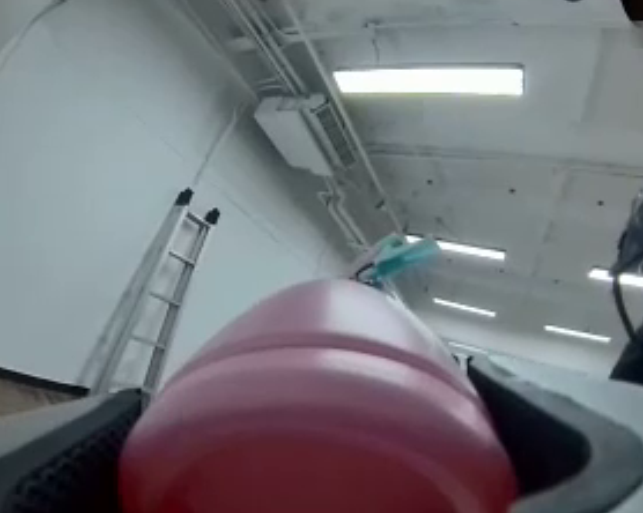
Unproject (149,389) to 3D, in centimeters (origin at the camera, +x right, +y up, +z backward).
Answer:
(-140.7, -114.6, -270.4)

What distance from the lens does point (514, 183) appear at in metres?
3.552

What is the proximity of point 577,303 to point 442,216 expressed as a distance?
3354 millimetres

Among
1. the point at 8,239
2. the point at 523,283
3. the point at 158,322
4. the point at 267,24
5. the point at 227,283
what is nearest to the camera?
the point at 8,239

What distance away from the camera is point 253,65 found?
9.631 ft

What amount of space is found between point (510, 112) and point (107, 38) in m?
3.221

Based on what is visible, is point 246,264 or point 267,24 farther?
point 246,264

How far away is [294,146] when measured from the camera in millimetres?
3358

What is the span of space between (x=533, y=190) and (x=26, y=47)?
15.277 feet

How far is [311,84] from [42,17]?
7.277 feet

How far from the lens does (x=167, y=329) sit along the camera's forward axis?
2812 mm

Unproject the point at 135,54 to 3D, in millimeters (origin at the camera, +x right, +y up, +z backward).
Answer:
(-1391, 1476, -2119)

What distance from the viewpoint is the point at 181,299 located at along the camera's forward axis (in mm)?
2871

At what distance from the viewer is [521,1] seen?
1.571 meters

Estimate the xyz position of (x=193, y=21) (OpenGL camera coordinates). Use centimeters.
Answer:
(-105.5, 191.0, -235.8)

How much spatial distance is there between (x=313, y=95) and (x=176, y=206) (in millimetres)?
1536

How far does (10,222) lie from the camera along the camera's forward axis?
1.750 m

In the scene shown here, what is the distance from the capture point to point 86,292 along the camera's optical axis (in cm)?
232.8

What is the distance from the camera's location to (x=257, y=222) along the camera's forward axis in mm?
3753

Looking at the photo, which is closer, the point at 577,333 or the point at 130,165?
the point at 130,165

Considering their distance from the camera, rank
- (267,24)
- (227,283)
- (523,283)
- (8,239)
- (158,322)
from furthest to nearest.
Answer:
(523,283)
(227,283)
(158,322)
(267,24)
(8,239)

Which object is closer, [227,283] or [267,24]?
[267,24]

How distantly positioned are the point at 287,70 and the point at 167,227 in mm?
1694
